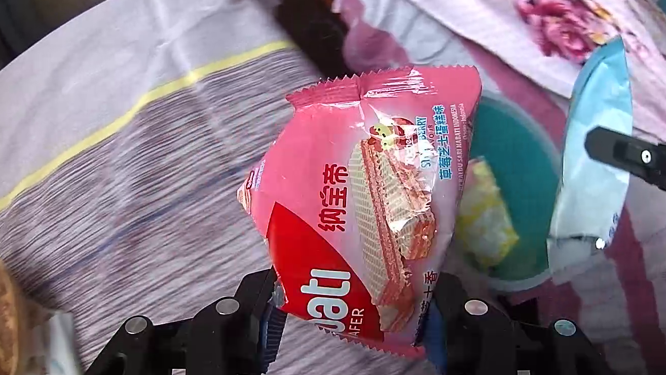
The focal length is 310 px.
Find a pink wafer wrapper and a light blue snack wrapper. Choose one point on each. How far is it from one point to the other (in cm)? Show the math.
Pink wafer wrapper: pixel (362, 192), depth: about 8.9 cm
Light blue snack wrapper: pixel (599, 90), depth: about 12.6 cm
Gap in the image plane: about 14.2 cm
Depth gap = 12.6 - 8.9 = 3.7 cm
Distance = sqrt(gap in the image plane^2 + depth gap^2) = sqrt(14.2^2 + 3.7^2) = 14.7 cm
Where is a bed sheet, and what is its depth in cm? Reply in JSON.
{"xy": [128, 171], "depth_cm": 17.4}
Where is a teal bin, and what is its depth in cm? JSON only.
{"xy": [515, 146], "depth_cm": 37.8}
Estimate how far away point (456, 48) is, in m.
0.466
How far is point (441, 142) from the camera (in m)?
0.090
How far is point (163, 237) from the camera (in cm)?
16.4
